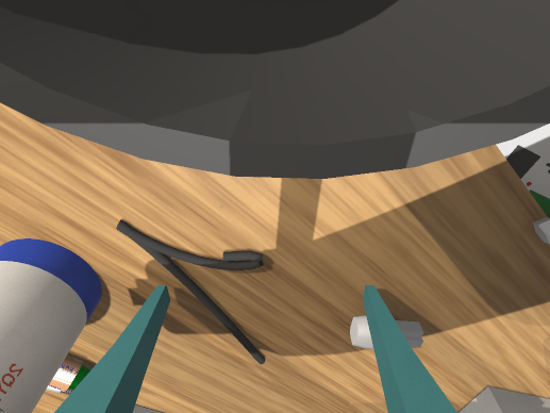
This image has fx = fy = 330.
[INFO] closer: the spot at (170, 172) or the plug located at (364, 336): The spot at (170, 172).
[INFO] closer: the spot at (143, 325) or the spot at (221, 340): The spot at (143, 325).
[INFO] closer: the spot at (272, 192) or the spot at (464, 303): The spot at (272, 192).
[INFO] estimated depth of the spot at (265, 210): 13.6 centimetres.
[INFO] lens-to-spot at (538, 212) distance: 13.5 centimetres.
